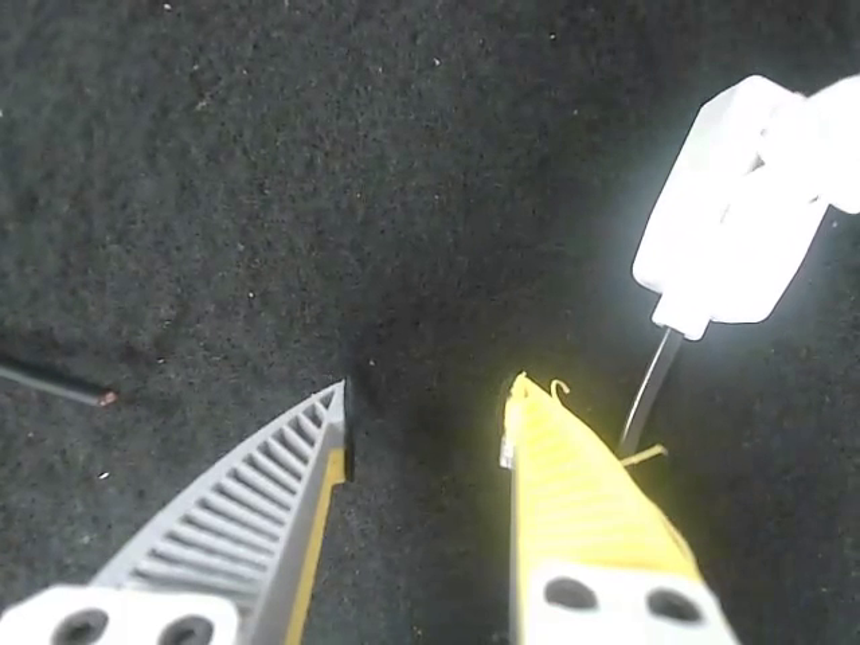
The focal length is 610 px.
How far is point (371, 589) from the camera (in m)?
0.142
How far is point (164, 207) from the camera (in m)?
0.141
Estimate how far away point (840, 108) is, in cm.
11.5
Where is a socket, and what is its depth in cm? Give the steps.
Pixel: (731, 202)
Endpoints: (694, 340), (809, 97)
Apparent size = sqrt((809 - 694)**2 + (340 - 97)**2) = 269 px
Actual size ~ 5.4 cm
Distance = focal length * actual size / apparent size = 610 * 5.4 / 269 = 12.2 cm
